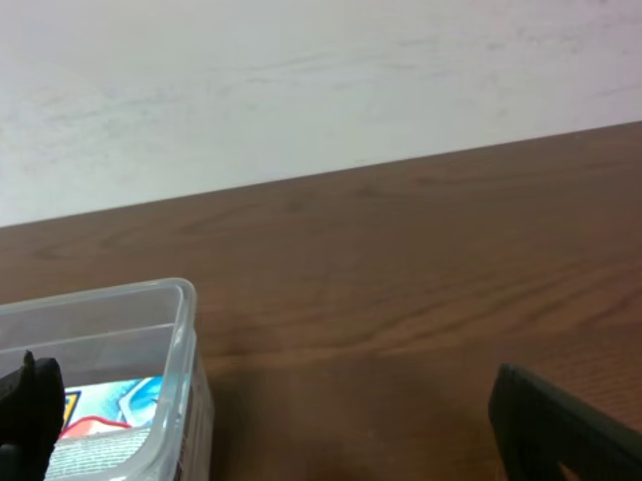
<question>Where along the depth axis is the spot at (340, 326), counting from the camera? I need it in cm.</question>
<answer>35 cm.</answer>
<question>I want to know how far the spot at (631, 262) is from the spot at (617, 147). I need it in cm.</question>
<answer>25 cm.</answer>
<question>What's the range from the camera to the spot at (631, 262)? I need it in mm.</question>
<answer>377 mm.</answer>
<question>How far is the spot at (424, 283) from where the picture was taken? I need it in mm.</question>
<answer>384 mm.</answer>
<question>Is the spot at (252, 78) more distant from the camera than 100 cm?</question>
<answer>No.</answer>
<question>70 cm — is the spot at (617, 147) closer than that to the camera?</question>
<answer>Yes.</answer>
